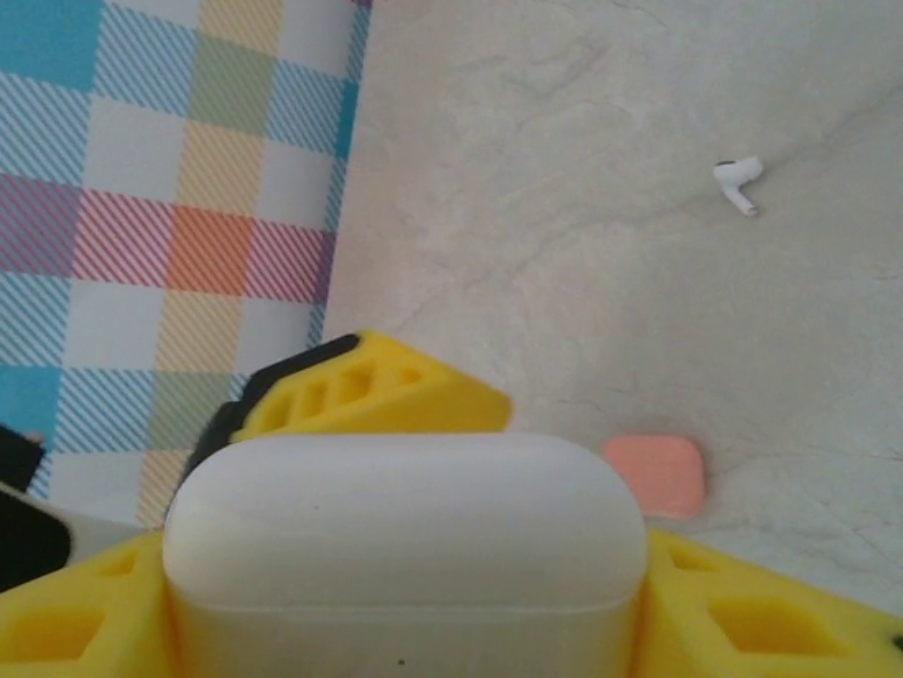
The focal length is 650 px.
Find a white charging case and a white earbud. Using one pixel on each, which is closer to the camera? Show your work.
White charging case: pixel (413, 575), depth ≈ 6.8 cm
White earbud: pixel (732, 175), depth ≈ 34.0 cm
Comparison: 6.8 < 34.0
Closer: white charging case
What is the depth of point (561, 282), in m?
0.44
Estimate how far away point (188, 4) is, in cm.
63.9
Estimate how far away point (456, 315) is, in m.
0.53
